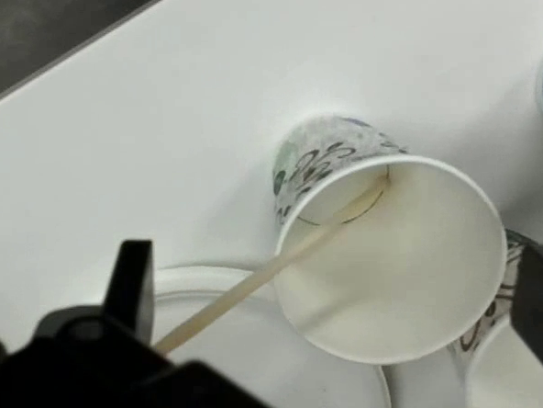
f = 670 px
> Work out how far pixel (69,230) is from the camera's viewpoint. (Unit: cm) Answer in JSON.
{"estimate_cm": 35.7}
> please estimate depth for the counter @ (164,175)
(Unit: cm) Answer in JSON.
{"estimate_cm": 35.3}
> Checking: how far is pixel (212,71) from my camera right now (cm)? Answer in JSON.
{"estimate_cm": 33.5}
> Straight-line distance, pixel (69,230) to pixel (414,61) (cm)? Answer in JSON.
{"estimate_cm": 20.1}
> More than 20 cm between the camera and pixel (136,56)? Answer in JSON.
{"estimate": true}
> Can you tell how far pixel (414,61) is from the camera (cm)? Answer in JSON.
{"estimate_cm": 34.7}
